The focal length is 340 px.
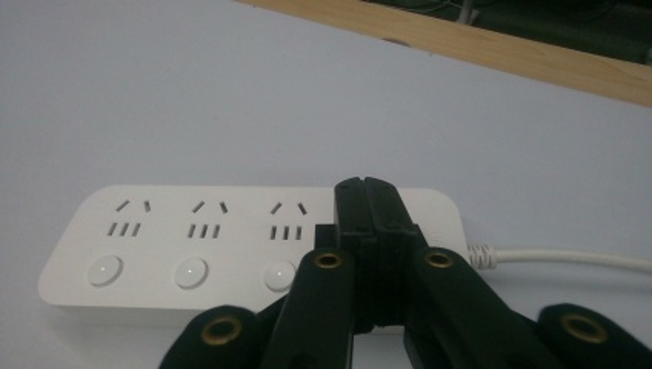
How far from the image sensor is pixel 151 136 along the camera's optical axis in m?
0.25

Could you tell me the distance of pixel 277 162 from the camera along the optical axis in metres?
0.23

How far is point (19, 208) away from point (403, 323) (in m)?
0.26

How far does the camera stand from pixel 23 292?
0.18 meters

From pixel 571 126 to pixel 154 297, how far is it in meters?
0.29

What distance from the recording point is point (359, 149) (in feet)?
0.79

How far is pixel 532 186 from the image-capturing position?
21.7cm

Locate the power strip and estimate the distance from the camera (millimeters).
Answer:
(191, 237), 166 millimeters

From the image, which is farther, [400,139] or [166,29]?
[166,29]

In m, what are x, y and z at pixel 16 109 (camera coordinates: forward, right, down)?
(0.277, -0.258, -0.062)

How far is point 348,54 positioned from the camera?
309 millimetres

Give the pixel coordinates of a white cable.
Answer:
(562, 259)

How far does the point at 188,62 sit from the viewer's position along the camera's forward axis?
1.019 ft

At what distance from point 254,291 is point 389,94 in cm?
19.3

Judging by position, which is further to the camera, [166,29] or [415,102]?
[166,29]

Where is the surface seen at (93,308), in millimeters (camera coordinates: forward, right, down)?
(150, -105, 56)

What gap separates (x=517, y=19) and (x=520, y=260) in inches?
74.43

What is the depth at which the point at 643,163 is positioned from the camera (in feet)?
0.74

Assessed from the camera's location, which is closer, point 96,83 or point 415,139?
point 415,139
